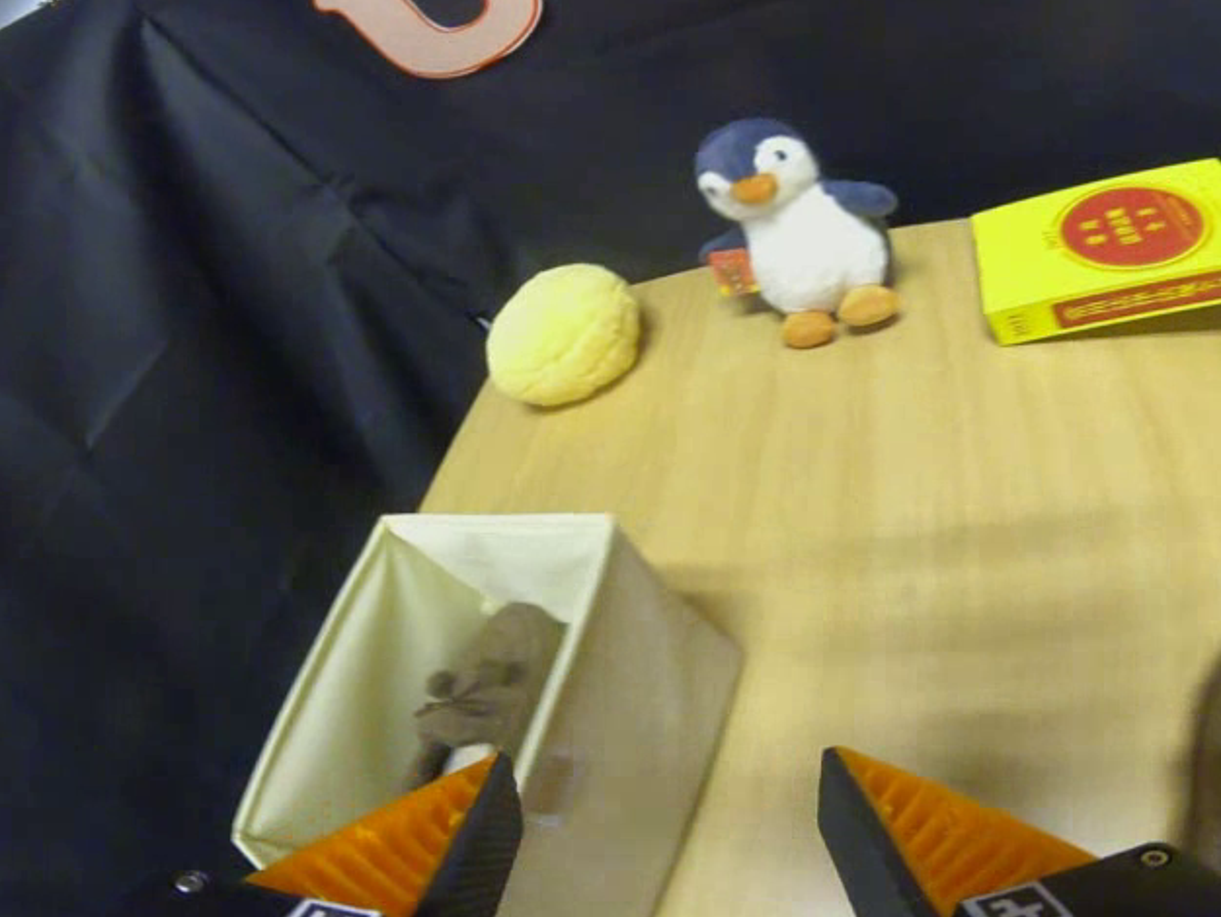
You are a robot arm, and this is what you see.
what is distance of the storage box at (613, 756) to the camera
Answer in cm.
26.4 centimetres.
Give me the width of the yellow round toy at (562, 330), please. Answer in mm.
154 millimetres.
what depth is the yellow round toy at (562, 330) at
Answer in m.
0.573 metres.
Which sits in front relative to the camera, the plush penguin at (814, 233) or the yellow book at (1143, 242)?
The yellow book.
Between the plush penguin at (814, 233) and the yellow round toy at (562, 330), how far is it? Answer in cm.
24.9 centimetres.
